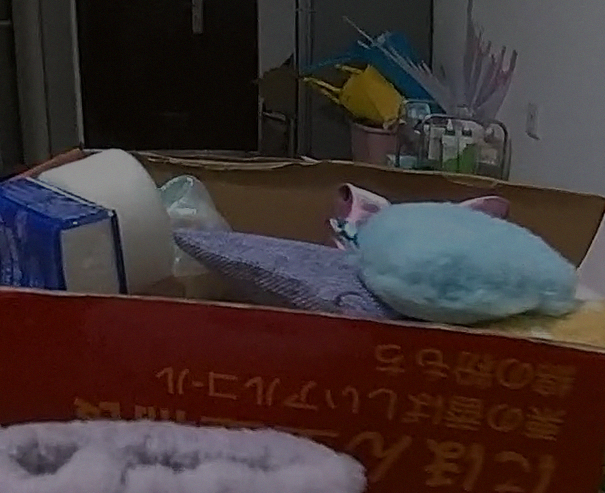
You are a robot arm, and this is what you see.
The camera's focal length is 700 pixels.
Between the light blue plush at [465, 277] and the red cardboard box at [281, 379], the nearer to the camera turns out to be the red cardboard box.
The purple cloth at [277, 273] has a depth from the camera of 29.6 centimeters.
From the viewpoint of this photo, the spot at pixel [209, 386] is 20.5 centimeters away.
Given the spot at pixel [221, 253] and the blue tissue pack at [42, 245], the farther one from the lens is the spot at pixel [221, 253].
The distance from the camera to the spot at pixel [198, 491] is 14.5 centimeters.
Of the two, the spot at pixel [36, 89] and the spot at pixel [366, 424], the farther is the spot at pixel [36, 89].
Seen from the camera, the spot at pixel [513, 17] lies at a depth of 187.6 centimeters.
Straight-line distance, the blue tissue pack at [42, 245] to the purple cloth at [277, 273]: 10.9 centimeters.
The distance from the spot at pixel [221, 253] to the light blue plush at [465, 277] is 11.6 centimeters.
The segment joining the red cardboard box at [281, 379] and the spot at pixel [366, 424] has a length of 2.9 centimeters.
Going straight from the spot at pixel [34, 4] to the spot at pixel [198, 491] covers 406.2 centimeters.
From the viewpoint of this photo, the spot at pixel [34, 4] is 364.7 centimeters away.
